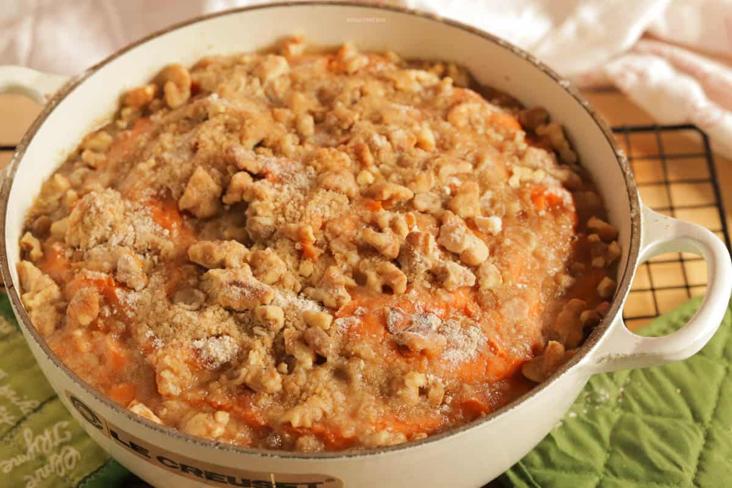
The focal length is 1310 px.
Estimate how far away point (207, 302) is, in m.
0.51
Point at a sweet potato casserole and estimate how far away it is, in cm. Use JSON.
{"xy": [316, 249], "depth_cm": 52.2}
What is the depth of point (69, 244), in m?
0.54
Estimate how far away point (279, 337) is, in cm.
50.2
